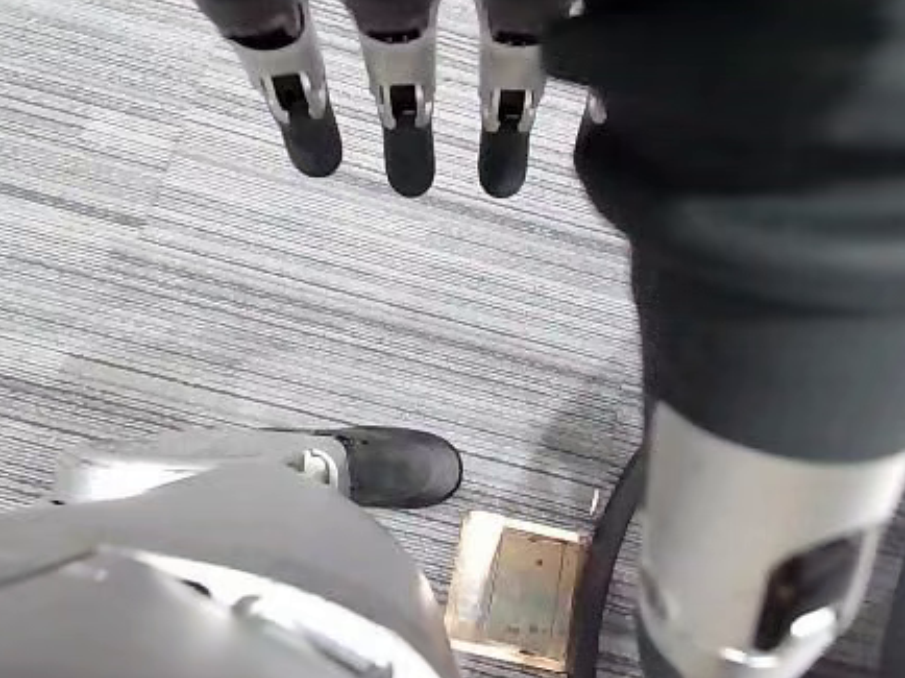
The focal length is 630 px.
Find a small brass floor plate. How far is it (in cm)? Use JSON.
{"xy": [516, 568], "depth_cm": 52.7}
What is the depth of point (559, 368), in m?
0.567
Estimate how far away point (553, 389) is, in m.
0.562
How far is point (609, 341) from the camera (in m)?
0.577
